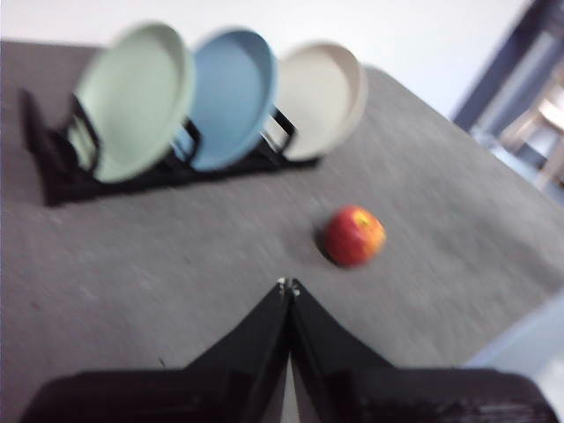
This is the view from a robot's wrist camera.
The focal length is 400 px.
> Between pixel (158, 174) and pixel (249, 307), how far is it?
1) 8.2 inches
2) 31.1 inches
3) 15.9 inches
1
> Do you think pixel (285, 347) or pixel (217, 329) is closer to the camera?
1) pixel (217, 329)
2) pixel (285, 347)
2
> Which has the lower depth value, pixel (255, 379) or pixel (158, 174)?
1) pixel (255, 379)
2) pixel (158, 174)
1
> What's the straight distance from pixel (285, 347) over to pixel (255, 379)?
1) 3.1 inches
2) 1.6 inches
3) 6.2 inches
2
